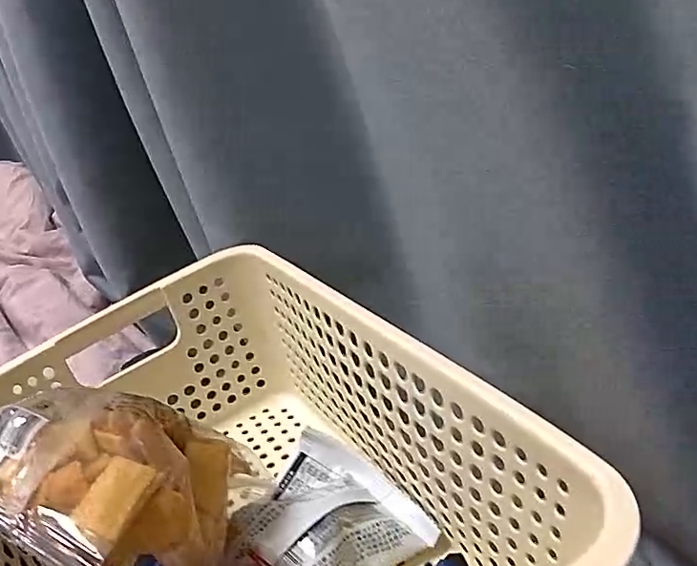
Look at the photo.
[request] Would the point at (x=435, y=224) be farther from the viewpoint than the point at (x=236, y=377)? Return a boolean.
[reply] False
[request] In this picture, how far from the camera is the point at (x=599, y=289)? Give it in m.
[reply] 0.201 m.
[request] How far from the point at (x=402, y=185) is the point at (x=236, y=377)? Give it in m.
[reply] 0.173 m.
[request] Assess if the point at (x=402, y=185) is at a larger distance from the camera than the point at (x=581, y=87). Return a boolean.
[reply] True
